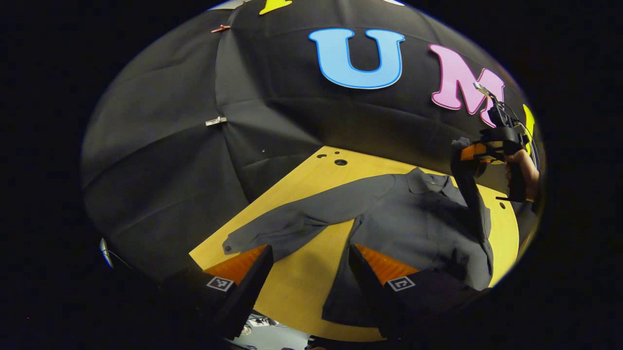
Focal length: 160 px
Query: Could you tell me how far apart pixel <424, 185> and pixel <321, 183> really are? Roughly is fine.
Result: about 37cm
Query: distance from camera to pixel <308, 168>? Roughly is fine.
Result: about 62cm
Query: Is pixel <296, 131> more remote from the camera than pixel <436, 155>? (Y/N)
Result: Y
Query: Which has the larger distance to the camera, pixel <430, 213> or pixel <321, 183>?
Result: pixel <321, 183>
Query: In this picture, how far from the camera is pixel <368, 177>? Roughly is fine.
Result: about 52cm
Query: Pixel <424, 185> is how far from the camera? Roughly is fine.
Result: about 44cm
